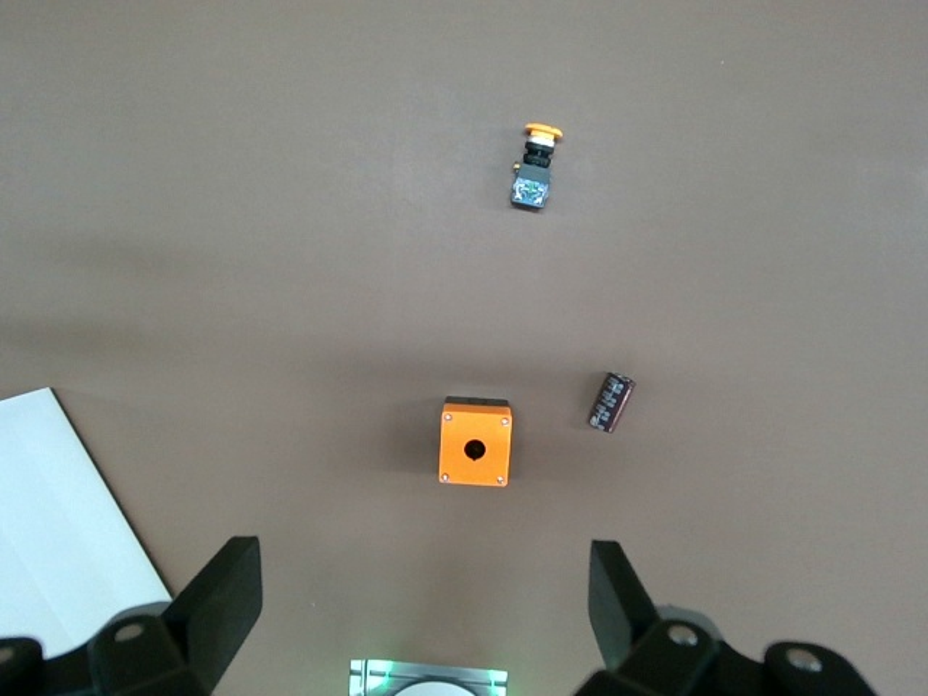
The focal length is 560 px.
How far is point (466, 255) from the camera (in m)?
0.60
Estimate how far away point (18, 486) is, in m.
0.55
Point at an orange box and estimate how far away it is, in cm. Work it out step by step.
Pixel: (474, 424)
Opposite edges: (441, 439), (509, 443)
Size in pixels = sqrt((509 - 441)**2 + (443 - 439)**2) = 68 px
Physical size ~ 7.0 cm
Depth = focal length * physical size / size in pixels = 560 * 7.0 / 68 = 57.6 cm
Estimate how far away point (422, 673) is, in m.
0.70
